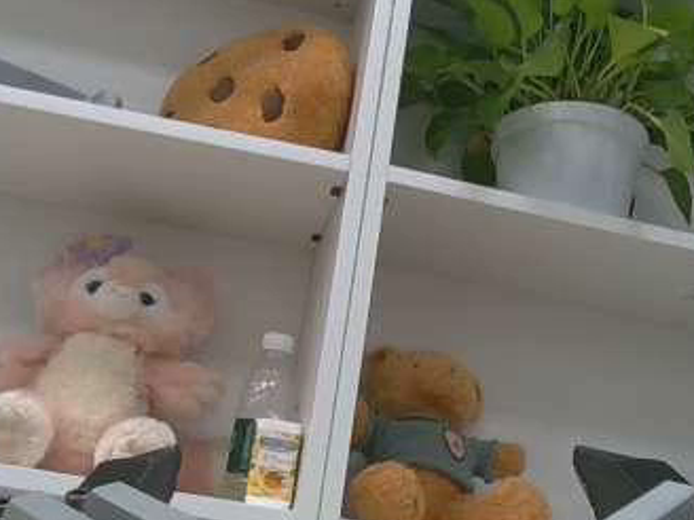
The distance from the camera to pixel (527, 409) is 40.2 inches.
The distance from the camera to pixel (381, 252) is 39.3 inches.
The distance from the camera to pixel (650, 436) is 41.0 inches.
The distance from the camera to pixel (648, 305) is 40.8 inches.
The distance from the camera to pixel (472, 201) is 32.8 inches.
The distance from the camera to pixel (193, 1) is 43.4 inches.
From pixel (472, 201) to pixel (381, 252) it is 7.6 inches.
